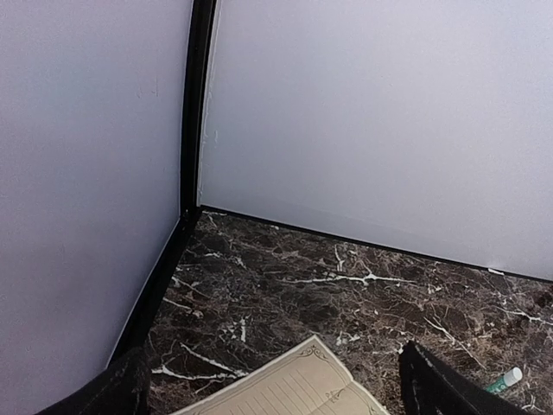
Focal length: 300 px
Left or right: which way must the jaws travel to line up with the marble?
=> Left
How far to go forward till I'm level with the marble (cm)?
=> 32.2 centimetres
